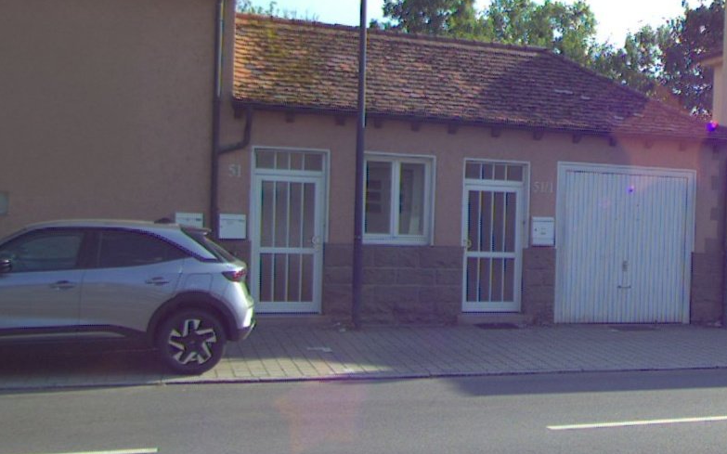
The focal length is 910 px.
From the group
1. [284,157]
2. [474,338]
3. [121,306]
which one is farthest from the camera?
[284,157]

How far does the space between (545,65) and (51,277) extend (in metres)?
9.64

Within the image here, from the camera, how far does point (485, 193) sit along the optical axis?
14505 millimetres

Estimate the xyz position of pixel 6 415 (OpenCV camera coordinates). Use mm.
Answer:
(-2850, 1488, 8159)

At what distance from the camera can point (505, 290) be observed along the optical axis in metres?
15.8

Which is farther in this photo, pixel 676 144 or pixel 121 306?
pixel 676 144

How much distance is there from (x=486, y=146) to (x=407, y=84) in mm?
1606

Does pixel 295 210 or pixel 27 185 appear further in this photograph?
pixel 295 210

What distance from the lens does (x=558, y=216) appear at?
14.6 meters

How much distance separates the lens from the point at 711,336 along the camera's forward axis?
43.7 feet

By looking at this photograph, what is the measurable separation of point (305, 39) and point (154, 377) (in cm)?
734

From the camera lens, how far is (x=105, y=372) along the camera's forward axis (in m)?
10.3

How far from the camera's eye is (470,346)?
1220 centimetres

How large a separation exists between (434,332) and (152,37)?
5.51m

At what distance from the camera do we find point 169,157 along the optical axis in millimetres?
13445

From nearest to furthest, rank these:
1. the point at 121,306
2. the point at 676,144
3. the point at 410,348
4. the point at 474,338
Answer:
the point at 121,306 → the point at 410,348 → the point at 474,338 → the point at 676,144

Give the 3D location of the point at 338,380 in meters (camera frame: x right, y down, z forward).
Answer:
(-0.24, 1.59, 10.04)

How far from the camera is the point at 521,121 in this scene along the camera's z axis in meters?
14.1

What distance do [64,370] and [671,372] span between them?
6.69m

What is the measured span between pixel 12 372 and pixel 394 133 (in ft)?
20.4

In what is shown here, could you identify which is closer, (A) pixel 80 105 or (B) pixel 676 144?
(A) pixel 80 105

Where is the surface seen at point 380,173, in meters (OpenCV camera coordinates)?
(0.33, -0.87, 15.85)

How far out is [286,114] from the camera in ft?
44.8
